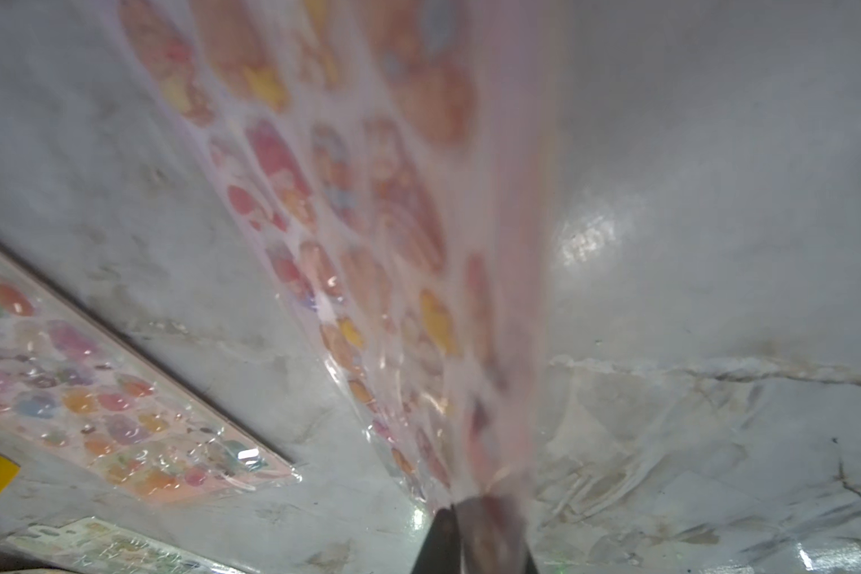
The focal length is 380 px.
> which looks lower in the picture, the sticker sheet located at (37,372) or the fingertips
the fingertips
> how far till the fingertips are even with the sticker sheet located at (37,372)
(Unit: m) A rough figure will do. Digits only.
0.04
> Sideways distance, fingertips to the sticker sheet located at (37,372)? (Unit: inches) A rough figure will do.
6 left
